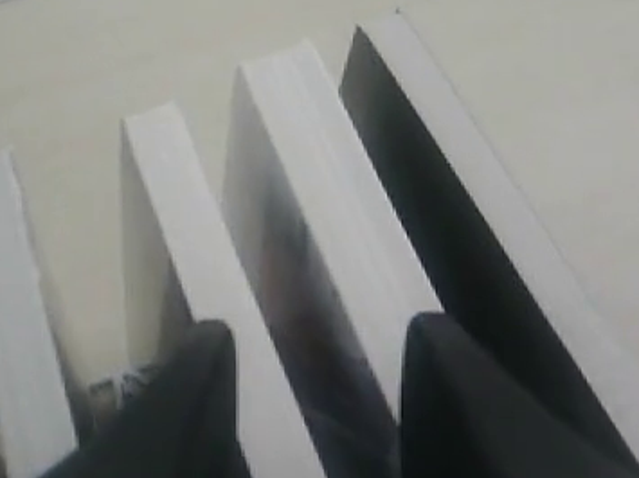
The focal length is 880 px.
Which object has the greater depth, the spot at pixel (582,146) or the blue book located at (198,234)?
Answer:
spot at pixel (582,146)
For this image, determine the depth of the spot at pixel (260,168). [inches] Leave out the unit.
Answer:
7.5
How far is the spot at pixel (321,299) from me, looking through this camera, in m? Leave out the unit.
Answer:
0.176
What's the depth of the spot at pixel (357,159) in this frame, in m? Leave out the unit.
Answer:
0.179
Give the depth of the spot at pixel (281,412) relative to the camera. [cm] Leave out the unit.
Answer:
15.7
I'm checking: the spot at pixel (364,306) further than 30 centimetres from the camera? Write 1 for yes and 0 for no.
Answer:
0
